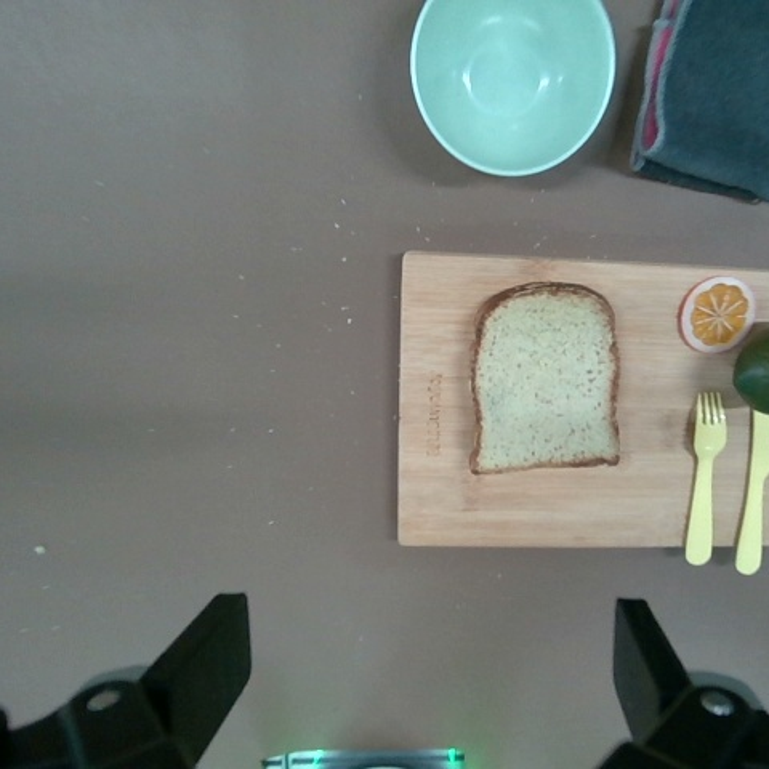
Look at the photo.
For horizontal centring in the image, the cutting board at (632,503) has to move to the left.
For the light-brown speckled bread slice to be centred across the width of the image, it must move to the left.
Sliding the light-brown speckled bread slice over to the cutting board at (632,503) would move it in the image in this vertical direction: down.
